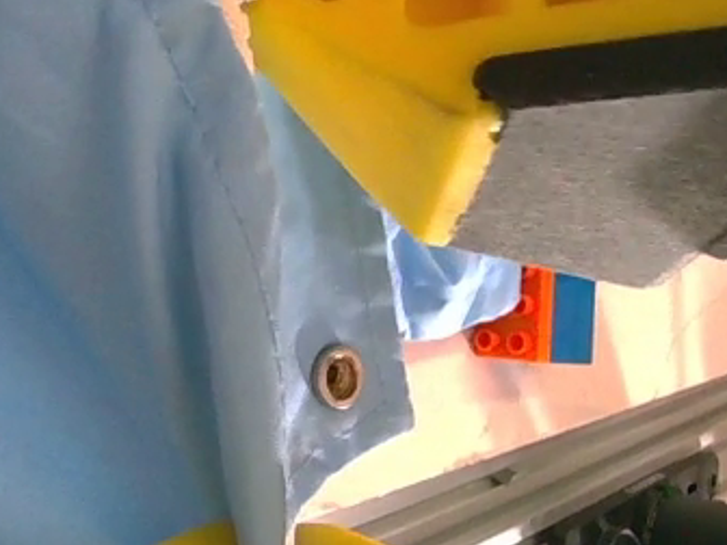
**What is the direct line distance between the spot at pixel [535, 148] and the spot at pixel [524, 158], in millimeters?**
3 mm.

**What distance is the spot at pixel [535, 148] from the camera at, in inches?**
3.3 in.

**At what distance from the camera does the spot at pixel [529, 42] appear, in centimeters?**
7.9 cm.

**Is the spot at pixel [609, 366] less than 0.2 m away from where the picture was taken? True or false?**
False.

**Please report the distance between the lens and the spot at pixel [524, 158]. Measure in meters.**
0.087 m.

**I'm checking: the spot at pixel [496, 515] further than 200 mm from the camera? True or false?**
True.

